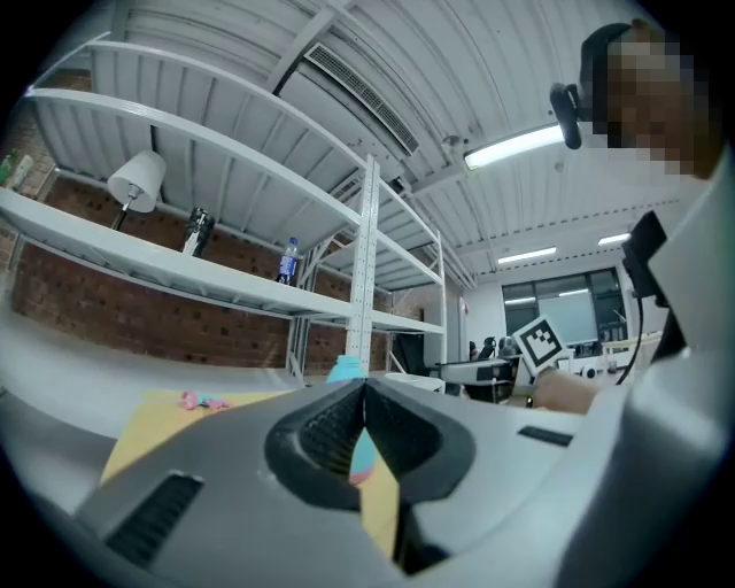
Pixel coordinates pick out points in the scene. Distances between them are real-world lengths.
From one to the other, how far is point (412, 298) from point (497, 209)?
194.3 centimetres

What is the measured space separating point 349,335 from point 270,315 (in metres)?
0.59

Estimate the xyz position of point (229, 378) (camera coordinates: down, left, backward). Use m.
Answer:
(0.375, 0.603, -0.597)

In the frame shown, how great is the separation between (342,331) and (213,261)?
3.413 ft

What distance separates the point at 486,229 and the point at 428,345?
2.28 metres

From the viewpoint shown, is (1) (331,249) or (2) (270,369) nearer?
(2) (270,369)

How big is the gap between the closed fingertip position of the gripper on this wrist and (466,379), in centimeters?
17.7

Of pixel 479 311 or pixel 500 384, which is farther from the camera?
pixel 479 311

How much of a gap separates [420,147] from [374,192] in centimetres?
129.7

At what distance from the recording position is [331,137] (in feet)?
2.28

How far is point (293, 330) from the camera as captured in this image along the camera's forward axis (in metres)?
1.02

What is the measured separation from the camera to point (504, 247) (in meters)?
2.72

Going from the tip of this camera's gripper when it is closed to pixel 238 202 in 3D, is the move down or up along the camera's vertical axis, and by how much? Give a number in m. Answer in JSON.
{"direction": "up", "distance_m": 0.482}

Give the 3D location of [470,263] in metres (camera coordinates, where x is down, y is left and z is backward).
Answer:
(-0.732, -2.554, -3.884)

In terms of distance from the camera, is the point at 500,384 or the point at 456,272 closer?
the point at 500,384

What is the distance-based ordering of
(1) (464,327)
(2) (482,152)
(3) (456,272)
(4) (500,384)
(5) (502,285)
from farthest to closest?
(5) (502,285) > (3) (456,272) > (1) (464,327) > (2) (482,152) > (4) (500,384)

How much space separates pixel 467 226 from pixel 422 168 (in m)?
1.45

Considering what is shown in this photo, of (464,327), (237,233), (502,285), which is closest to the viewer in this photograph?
(237,233)

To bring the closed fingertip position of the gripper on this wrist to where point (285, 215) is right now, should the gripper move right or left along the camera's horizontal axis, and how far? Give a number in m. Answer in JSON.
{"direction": "left", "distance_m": 0.406}

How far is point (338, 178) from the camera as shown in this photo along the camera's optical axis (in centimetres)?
97.5

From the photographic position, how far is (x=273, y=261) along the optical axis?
41.80 inches

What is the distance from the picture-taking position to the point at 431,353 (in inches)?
85.03

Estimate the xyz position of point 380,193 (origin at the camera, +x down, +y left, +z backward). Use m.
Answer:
(-0.662, -0.092, -1.056)

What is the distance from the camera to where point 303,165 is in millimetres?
877

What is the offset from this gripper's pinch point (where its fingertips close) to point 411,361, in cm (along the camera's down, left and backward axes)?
(66.4, -46.4, -161.4)

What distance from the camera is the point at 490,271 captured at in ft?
13.91

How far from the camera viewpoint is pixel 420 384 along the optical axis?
109.1 centimetres
